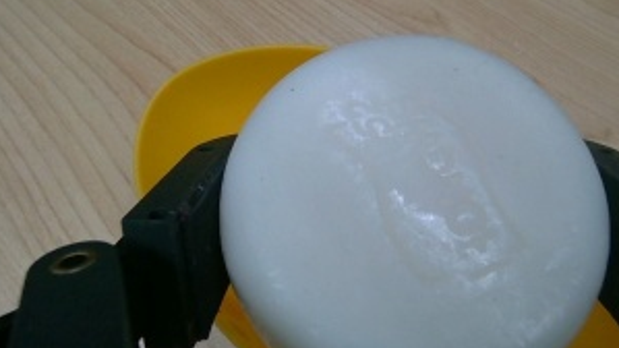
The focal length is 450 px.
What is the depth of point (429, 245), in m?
0.066
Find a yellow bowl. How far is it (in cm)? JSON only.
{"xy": [205, 102], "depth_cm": 12.3}
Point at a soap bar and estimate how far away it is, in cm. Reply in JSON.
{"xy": [415, 216], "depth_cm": 6.8}
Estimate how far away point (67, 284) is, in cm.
5.9
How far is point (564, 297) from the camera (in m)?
0.065
